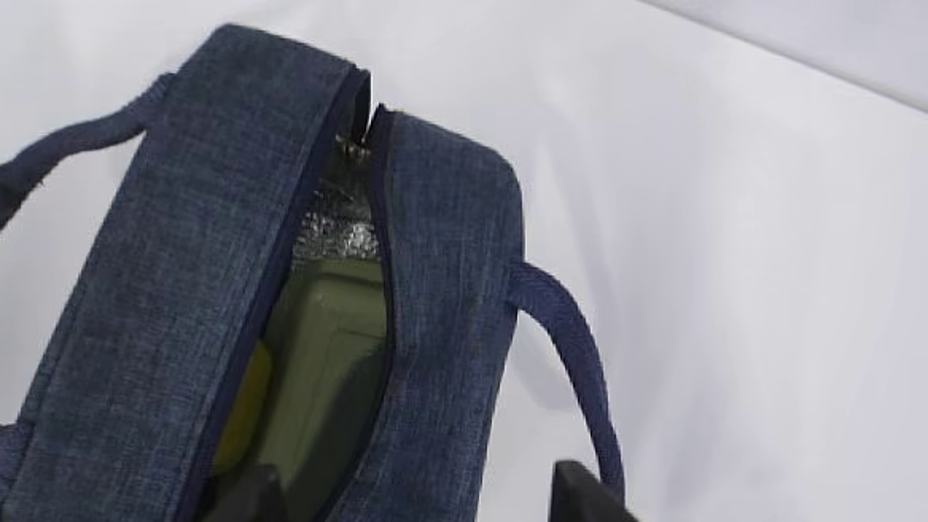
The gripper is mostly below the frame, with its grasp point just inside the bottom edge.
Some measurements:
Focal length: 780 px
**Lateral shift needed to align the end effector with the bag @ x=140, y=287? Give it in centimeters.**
8.1cm left

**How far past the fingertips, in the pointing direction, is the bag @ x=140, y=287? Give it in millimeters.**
approx. 129mm

